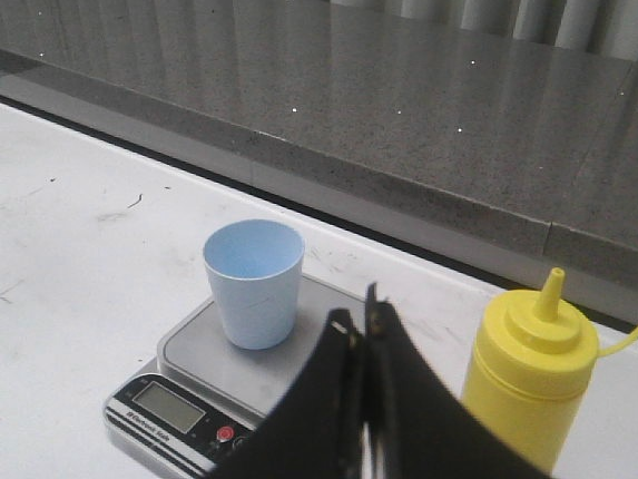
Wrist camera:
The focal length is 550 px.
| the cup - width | 2.5 inches |
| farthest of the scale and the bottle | The scale |
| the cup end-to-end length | 3.9 inches |
